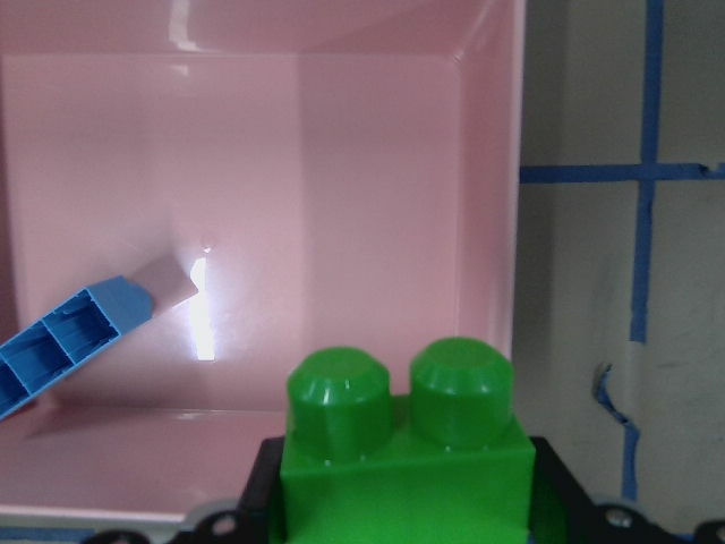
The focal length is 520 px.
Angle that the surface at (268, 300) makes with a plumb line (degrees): 89
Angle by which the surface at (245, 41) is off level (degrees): 84
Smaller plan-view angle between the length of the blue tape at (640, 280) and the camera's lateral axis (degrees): 90
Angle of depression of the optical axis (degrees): 82
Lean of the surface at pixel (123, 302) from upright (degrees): 3
